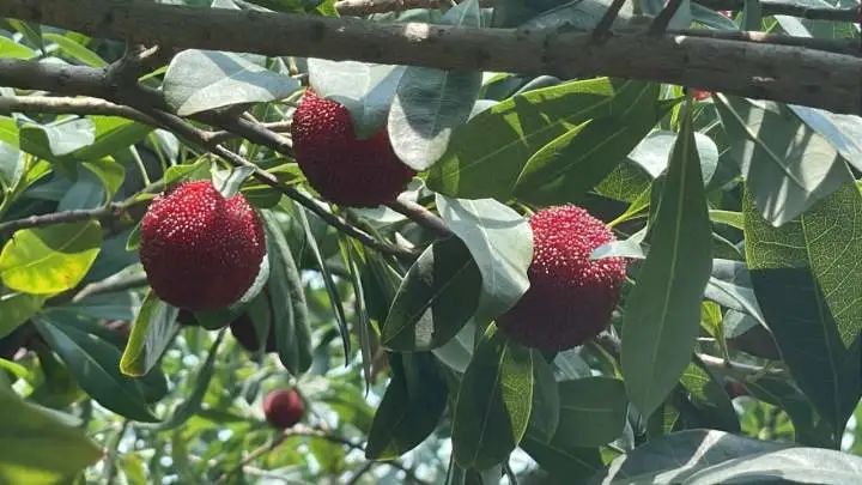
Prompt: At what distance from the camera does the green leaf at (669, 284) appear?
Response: 403 mm

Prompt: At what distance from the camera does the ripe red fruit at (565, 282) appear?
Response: 432 mm

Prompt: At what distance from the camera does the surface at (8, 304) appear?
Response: 565 mm

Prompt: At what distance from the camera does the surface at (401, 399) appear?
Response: 497 mm

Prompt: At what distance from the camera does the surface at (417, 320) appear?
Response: 445 mm

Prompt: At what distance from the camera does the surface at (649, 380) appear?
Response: 401 mm

